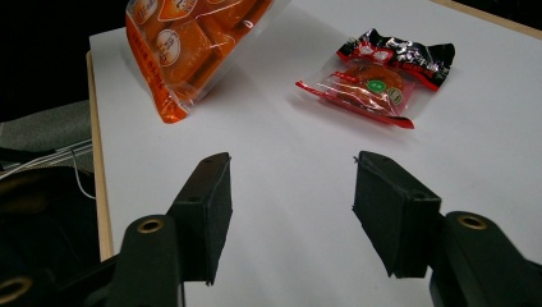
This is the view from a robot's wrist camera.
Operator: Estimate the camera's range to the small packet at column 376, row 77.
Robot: ~27.0 cm.
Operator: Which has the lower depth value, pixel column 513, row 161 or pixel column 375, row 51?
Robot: Pixel column 513, row 161.
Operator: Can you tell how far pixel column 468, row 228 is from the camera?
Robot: ~6.4 cm.
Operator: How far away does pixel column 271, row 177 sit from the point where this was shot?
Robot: ~22.4 cm.
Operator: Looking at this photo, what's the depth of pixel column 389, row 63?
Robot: ~31.0 cm.
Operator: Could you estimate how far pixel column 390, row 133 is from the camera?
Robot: ~24.8 cm.
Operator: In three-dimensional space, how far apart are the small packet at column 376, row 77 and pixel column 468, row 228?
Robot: ~23.3 cm.
